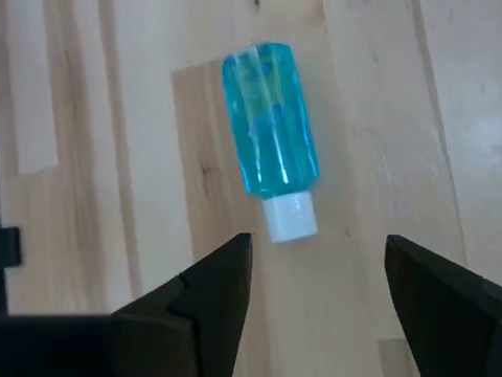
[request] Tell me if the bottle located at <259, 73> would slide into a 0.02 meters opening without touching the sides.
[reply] No.
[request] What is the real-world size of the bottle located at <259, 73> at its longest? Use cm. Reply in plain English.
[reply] The estimate for the length of the bottle located at <259, 73> is 9.0 centimeters.
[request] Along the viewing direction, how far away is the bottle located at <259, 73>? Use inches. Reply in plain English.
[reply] Along the camera's viewing axis, the bottle located at <259, 73> is 6.0 inches out.
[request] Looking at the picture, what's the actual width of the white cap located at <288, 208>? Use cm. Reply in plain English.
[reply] The span of the white cap located at <288, 208> from edge to edge is 2.2 centimeters.
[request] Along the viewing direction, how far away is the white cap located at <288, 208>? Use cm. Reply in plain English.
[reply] The camera is separated from the white cap located at <288, 208> by 14.9 centimeters.
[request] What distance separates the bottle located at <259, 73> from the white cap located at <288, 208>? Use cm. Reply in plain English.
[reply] The estimated distance from the white cap located at <288, 208> to the bottle located at <259, 73> is 6.2 centimeters.
